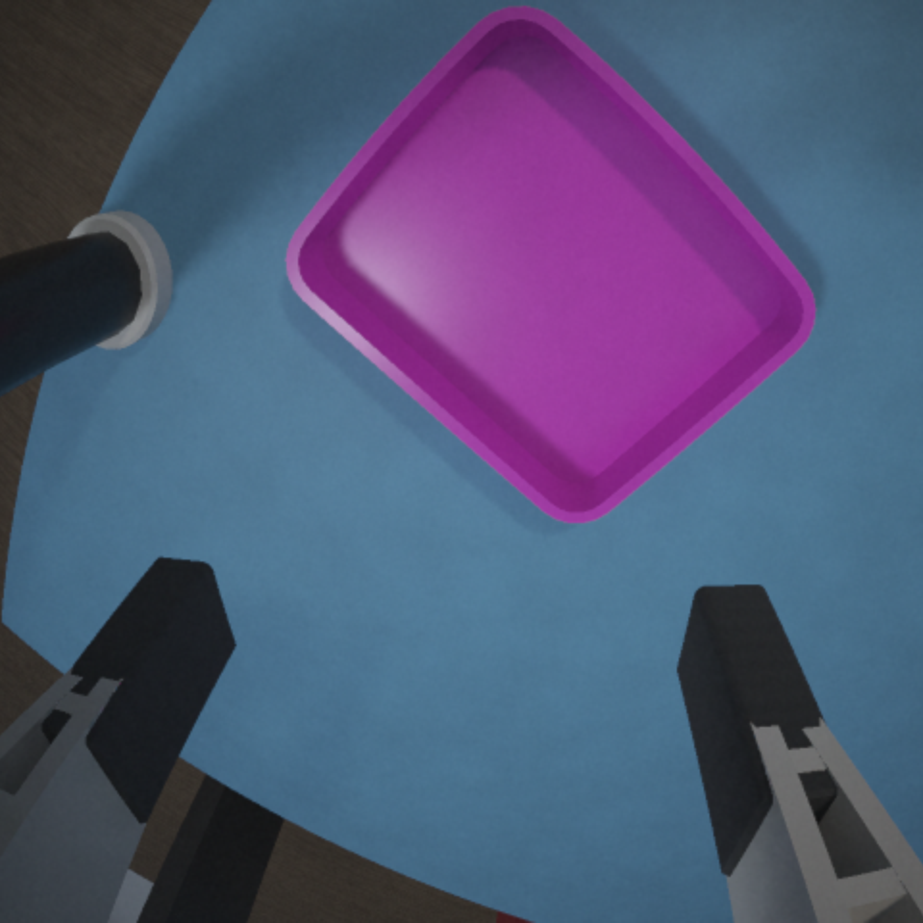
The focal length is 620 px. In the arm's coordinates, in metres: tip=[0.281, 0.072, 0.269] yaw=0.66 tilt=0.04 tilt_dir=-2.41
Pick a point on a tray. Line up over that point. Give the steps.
Tray: pixel (548, 268)
Where the gripper would land: (539, 274)
Error right in the picture ≈ 0.005 m
Error up in the picture ≈ 0.004 m
Picture right, in the arm's axes = (cos(yaw), sin(yaw)) = (cos(0.66), sin(0.66)) = (0.790, 0.613)
Picture up, in the arm's axes = (-sin(yaw), cos(yaw)) = (-0.613, 0.790)
Move = error right · picture right + error up · picture up = 0.005 · (0.790, 0.613) + 0.004 · (-0.613, 0.790) = (0.001, 0.006) m
New position = tip + move = (0.281, 0.072) + (0.001, 0.006) = (0.282, 0.078) m
Distance to move = √(0.001² + 0.006²) = 0.006 m
Already lined up (within 0.02 m)? 0.006 < 0.02, so yes
